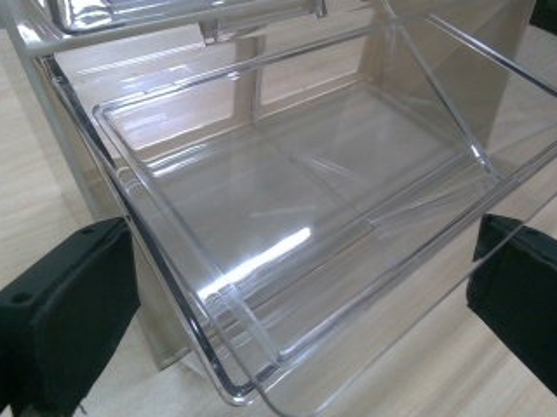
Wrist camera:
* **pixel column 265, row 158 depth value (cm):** 25.2
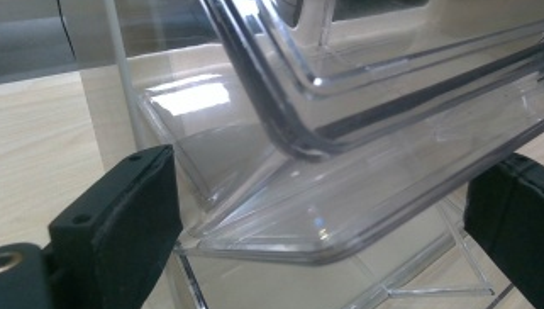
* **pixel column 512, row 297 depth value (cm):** 26.1
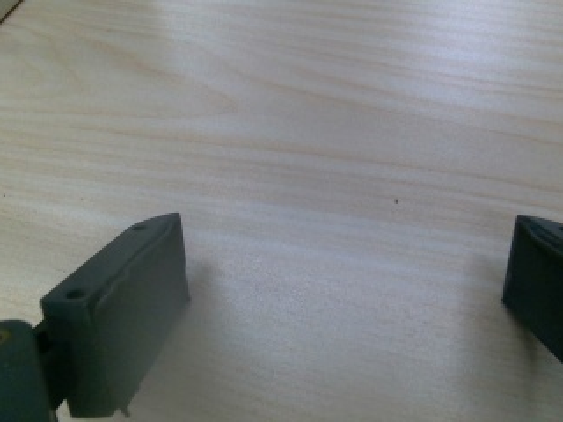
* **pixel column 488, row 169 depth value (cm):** 14.7
